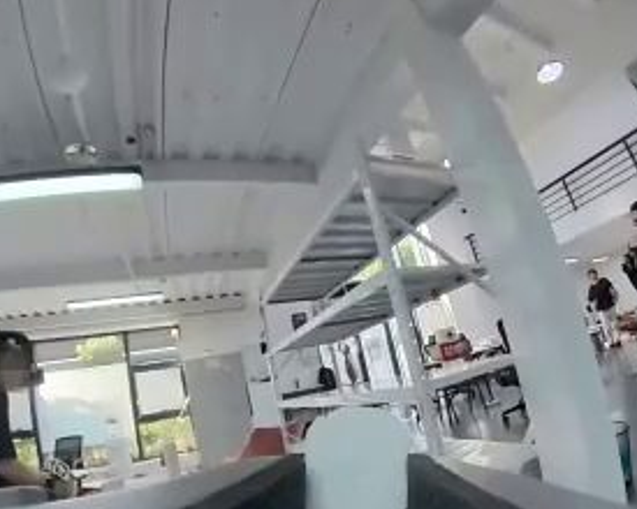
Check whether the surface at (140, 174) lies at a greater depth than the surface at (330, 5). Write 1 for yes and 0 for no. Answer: 1
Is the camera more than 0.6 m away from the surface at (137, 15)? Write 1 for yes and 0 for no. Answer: 1
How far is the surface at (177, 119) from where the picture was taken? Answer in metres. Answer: 2.29
